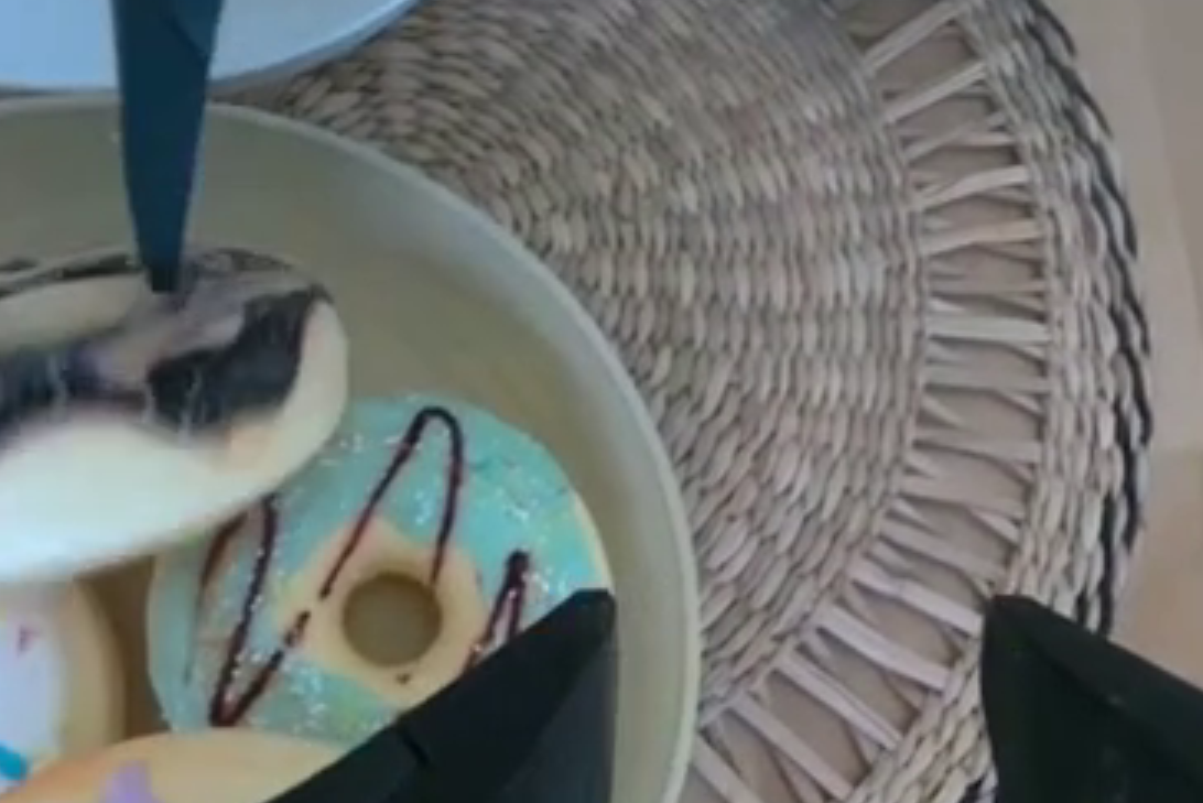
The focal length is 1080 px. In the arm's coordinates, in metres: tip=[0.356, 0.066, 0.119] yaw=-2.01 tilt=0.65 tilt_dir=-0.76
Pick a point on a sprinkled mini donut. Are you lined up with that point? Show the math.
Sprinkled mini donut: at (424, 543)
Spot straight below the gripper: (640, 716)
Gap right in the picture ≈ -0.041 m
Gap up in the picture ≈ 0.029 m
Picture right, in the arm's axes = (cos(yaw), sin(yaw)) = (cos(-2.01), sin(-2.01)) = (-0.425, -0.905)
Picture up, in the arm's axes = (-sin(yaw), cos(yaw)) = (0.905, -0.425)
Move = gap right * picture right + gap up * picture up = -0.041 * (-0.425, -0.905) + 0.029 * (0.905, -0.425) = (0.044, 0.025) m
Goal = tip + move = (0.356, 0.066) + (0.044, 0.025) = (0.400, 0.091) m
Distance to move = sqrt(0.044^2 + 0.025^2) = 0.051 m
Lined up (within 0.02 m)? 0.051 >= 0.02, so no
